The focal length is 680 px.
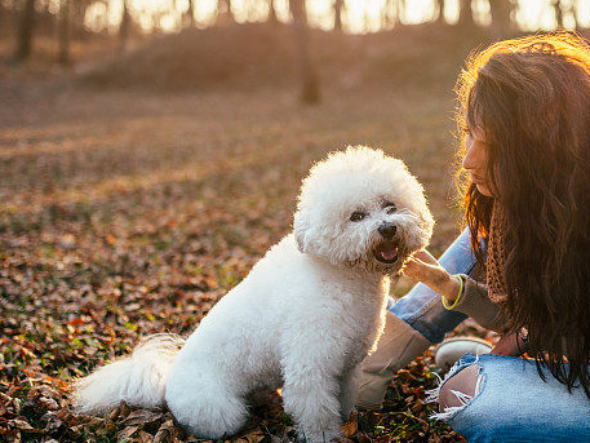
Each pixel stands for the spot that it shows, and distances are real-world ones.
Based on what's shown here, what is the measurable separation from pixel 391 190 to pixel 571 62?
3.05 ft

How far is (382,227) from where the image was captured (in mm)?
2877

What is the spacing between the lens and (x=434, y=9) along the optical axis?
33.6m

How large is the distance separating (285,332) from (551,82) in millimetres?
1585

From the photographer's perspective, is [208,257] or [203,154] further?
[203,154]

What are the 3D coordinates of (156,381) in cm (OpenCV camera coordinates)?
(-69, 81, 358)

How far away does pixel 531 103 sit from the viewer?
2510 millimetres

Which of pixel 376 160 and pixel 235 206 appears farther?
pixel 235 206

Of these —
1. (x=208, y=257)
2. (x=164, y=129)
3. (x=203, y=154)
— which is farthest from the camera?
(x=164, y=129)

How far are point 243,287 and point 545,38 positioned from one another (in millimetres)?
1810

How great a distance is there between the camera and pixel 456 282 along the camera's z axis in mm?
3378

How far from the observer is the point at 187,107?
2096cm

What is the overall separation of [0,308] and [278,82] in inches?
746

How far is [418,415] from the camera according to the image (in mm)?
3604

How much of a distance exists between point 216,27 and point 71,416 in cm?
2450

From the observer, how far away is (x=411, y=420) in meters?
3.57

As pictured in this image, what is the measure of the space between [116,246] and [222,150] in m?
6.48

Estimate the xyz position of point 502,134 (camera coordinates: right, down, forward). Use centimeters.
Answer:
(81, -34, 259)

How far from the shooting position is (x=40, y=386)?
4.11 meters

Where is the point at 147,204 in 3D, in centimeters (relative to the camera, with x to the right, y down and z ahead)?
(-205, -24, 993)

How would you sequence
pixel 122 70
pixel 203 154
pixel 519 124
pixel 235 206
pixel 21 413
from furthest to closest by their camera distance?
pixel 122 70
pixel 203 154
pixel 235 206
pixel 21 413
pixel 519 124

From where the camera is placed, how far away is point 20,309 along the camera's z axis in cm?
567
